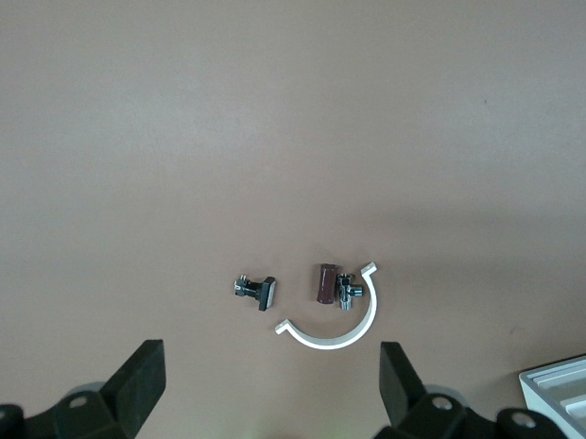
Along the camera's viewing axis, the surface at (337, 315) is 62.3cm out.
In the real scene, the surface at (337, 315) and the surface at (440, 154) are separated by 31.4cm, point to point.
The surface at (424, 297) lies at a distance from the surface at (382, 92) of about 34.3cm.
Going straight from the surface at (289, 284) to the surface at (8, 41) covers 58.2cm.
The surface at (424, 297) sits 61.3cm from the camera.
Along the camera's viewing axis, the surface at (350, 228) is 59.9cm out.
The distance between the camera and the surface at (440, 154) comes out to 57.6cm.
